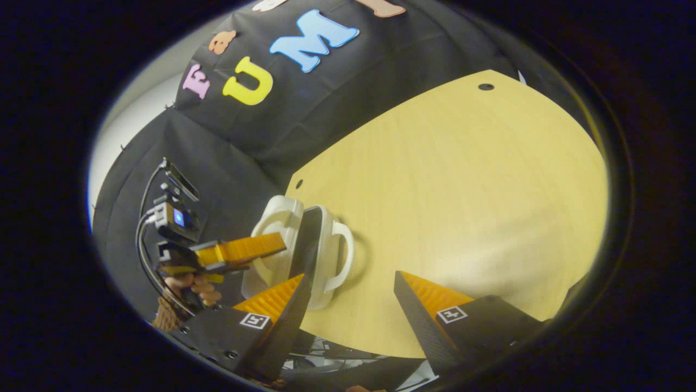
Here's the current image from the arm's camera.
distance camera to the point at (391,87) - 574mm.
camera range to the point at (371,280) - 309mm.
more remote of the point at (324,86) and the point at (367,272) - The point at (324,86).
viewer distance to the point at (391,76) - 529mm.
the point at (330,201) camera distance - 530mm.
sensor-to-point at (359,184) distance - 475mm.
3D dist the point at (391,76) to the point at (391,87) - 60mm.
